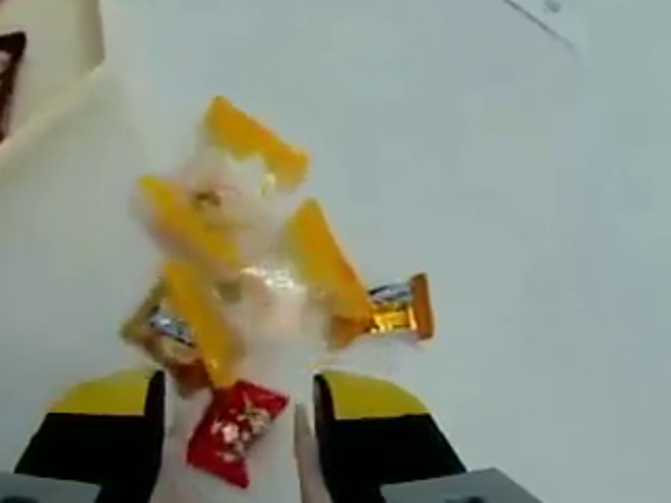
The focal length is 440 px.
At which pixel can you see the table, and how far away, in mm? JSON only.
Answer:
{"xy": [460, 137], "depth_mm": 225}

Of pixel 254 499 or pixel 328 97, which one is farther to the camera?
pixel 328 97

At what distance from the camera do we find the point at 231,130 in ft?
0.610

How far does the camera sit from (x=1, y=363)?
5.78 inches

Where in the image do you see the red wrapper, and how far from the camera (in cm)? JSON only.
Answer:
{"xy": [233, 428], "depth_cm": 15.1}

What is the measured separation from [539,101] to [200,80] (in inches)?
8.03

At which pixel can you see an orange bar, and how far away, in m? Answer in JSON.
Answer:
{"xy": [401, 307], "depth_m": 0.178}

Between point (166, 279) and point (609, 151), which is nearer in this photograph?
point (166, 279)

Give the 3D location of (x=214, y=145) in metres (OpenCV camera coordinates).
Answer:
(-0.053, -0.047, 0.188)

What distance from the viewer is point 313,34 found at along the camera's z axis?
23.3 centimetres

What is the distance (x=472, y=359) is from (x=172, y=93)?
0.632 feet

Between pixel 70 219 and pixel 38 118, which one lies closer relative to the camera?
pixel 38 118

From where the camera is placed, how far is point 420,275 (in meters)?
0.183

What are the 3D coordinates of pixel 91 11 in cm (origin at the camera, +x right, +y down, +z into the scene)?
(-13.5, -13.5, 19.7)

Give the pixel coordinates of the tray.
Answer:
(76, 74)

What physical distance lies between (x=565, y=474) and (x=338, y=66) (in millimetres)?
243

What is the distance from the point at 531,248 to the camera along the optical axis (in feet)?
0.691

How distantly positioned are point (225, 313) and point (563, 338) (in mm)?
159

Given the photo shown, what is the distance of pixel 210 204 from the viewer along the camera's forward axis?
169 mm

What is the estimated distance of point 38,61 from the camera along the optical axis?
0.190 m

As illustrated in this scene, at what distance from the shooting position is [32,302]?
0.159 m
